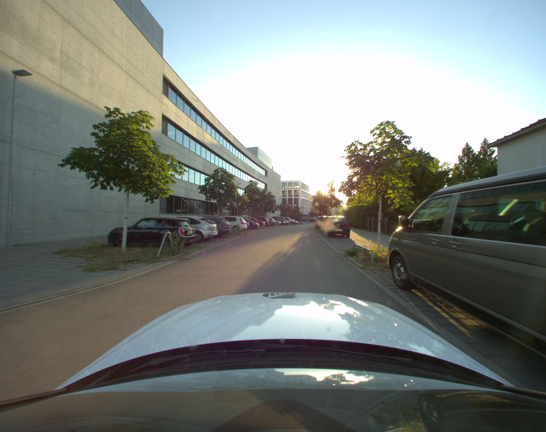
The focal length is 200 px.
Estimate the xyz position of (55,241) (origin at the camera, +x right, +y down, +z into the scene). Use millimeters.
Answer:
(-10746, 1275, 9896)

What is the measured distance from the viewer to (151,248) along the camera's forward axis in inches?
329

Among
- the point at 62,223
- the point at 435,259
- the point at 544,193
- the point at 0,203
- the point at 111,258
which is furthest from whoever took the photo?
the point at 62,223

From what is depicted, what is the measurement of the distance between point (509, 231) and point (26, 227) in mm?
15044

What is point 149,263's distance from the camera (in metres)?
6.38

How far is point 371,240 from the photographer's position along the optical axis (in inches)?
285

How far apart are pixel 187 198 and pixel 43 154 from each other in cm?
1281

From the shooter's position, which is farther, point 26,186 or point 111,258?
point 26,186

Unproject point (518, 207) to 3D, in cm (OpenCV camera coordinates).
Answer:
(241, -8, 204)

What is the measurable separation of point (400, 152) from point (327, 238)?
788 cm

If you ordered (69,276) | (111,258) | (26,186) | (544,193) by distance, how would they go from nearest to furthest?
(544,193)
(69,276)
(111,258)
(26,186)

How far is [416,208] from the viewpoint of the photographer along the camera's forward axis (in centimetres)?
379

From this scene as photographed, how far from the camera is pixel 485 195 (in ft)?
8.05

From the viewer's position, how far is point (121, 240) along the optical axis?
9267 millimetres

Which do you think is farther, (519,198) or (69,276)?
(69,276)

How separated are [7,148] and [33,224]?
321 cm

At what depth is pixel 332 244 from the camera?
1026cm

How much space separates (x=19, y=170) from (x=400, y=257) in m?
14.5

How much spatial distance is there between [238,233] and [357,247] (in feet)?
35.6

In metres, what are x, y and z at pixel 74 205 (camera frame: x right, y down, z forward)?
(-10.84, -0.51, 10.92)

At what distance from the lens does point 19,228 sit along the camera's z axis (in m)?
8.76

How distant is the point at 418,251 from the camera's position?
11.3 ft

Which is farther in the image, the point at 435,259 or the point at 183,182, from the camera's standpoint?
the point at 183,182
